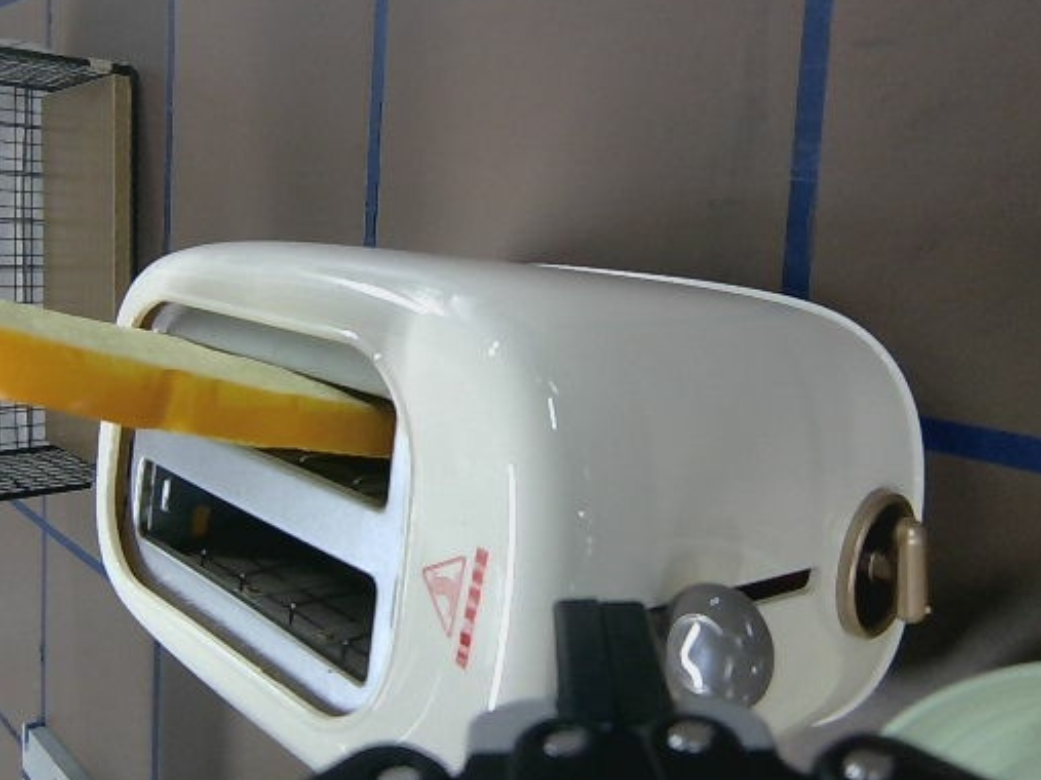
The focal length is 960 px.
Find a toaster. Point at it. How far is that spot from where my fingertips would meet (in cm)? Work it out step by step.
Where the fingertips would meet: at (600, 659), depth ≈ 16.0 cm
Toaster: at (651, 440), depth ≈ 19.8 cm
Forward = object depth − fingertip depth = 19.8 − 16.0 = 3.8 cm
Right of the fingertips ≈ 1.4 cm
Down from the fingertips ≈ -3.2 cm
Distance = √(forward² + right² + down²) = √(3.8² + 1.4² + (-3.2)²) = 5.2 cm
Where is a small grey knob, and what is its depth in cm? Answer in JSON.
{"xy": [719, 639], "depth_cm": 18.1}
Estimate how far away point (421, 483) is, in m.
0.204
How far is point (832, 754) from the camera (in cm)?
10.8
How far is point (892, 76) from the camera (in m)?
0.298
